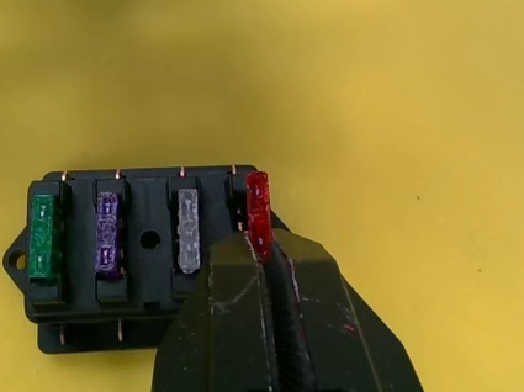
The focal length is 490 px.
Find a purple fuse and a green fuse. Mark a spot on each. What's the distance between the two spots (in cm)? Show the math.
Purple fuse: pixel (109, 202), depth ≈ 12.4 cm
Green fuse: pixel (46, 228), depth ≈ 11.9 cm
Gap in the image plane ≈ 1.6 cm
Depth gap = 12.4 - 11.9 = 0.5 cm
Straight-line distance = sqrt(gap in the image plane^2 + depth gap^2) = sqrt(1.6^2 + 0.5^2) = 1.7 cm
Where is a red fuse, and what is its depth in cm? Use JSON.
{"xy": [259, 215], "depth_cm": 10.1}
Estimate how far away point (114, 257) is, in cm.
11.9
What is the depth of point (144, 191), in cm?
13.2
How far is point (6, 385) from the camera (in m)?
0.128
